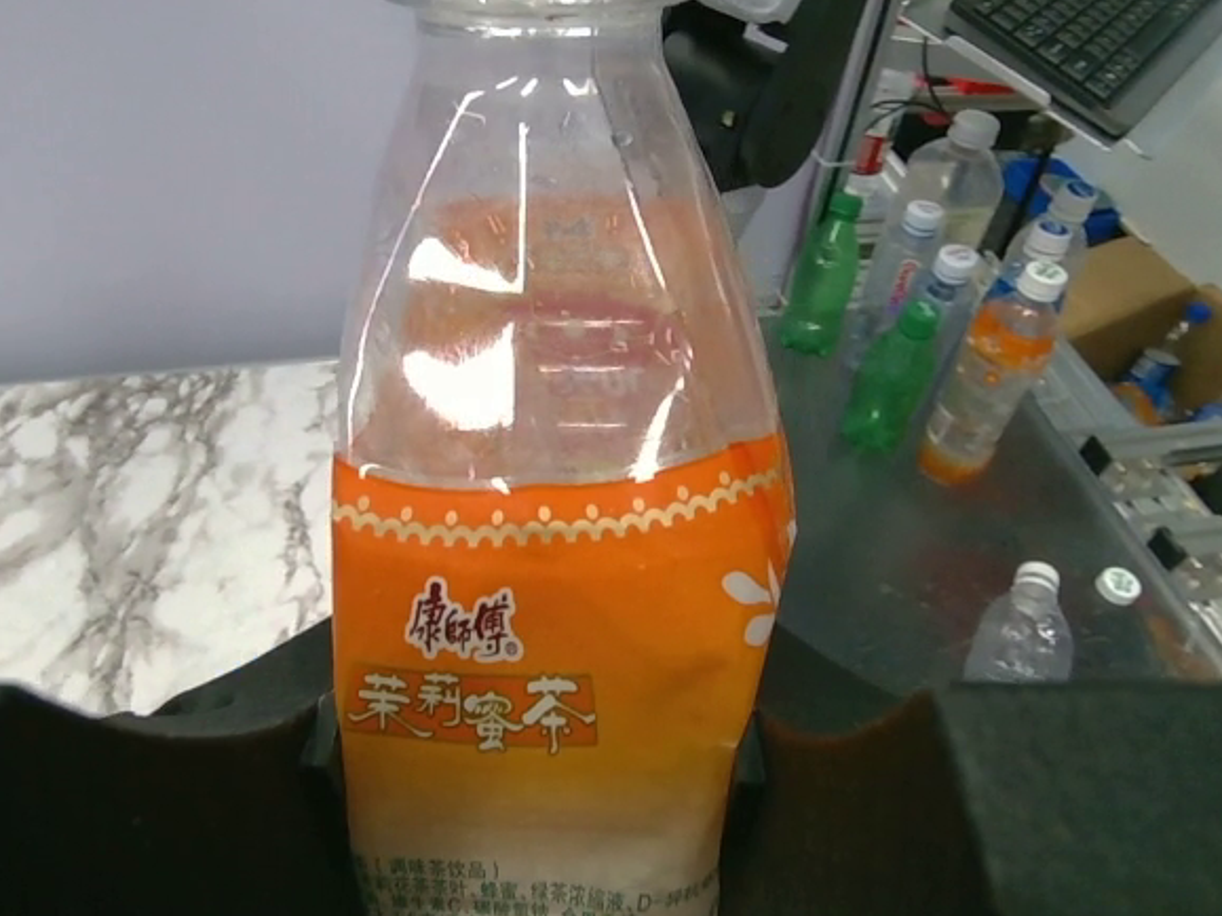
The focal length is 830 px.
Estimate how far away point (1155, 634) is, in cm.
67.4
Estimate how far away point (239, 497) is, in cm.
70.1
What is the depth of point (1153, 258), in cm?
131.0
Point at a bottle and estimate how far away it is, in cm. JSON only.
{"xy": [1009, 342], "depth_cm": 64.3}
